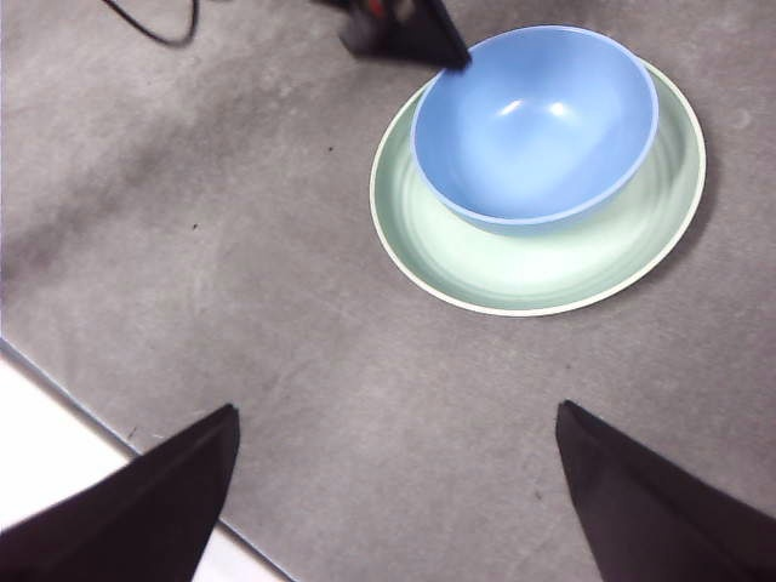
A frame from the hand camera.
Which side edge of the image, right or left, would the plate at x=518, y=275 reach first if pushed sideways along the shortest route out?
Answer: right
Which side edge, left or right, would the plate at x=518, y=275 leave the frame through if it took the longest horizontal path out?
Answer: left
